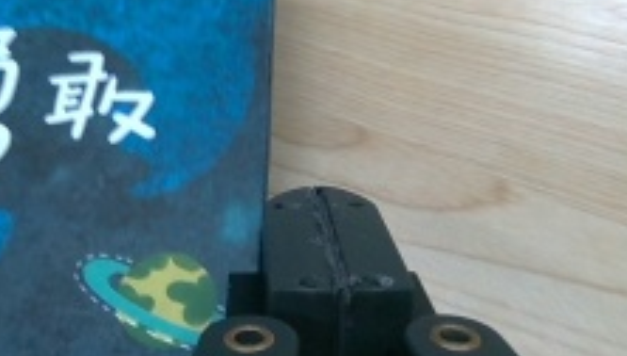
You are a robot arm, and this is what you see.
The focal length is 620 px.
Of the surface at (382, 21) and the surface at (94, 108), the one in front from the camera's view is the surface at (94, 108).
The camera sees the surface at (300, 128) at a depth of 14.8 cm.
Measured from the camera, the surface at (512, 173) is 14.1 cm away.
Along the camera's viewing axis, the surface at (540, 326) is 12.4 cm out.
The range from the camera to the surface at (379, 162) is 14.3 cm.
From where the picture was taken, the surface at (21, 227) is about 10.6 cm away.
